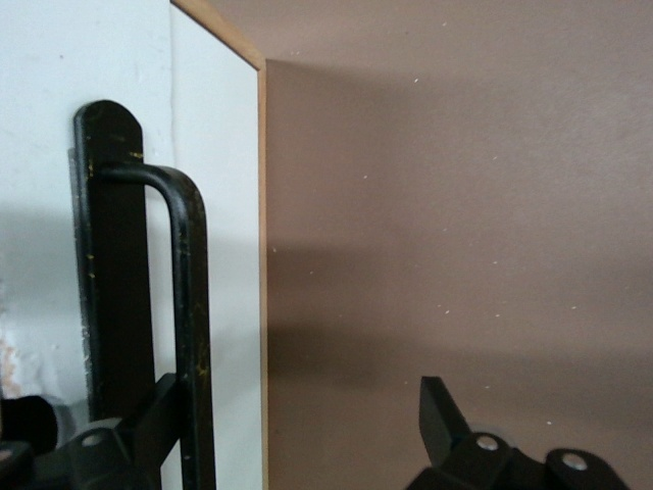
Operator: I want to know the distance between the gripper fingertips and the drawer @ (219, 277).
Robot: The gap between the jaw tips and the drawer @ (219, 277) is about 10.1 centimeters.
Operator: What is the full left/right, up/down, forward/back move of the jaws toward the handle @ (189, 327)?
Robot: My fingers reach the handle @ (189, 327) once I move 3.7 centimeters left, 3.8 centimeters up and 2.7 centimeters back.
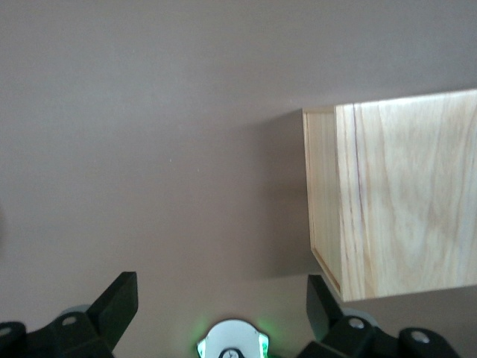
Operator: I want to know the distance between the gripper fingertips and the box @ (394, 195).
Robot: The gap between the jaw tips and the box @ (394, 195) is about 41.0 centimeters.
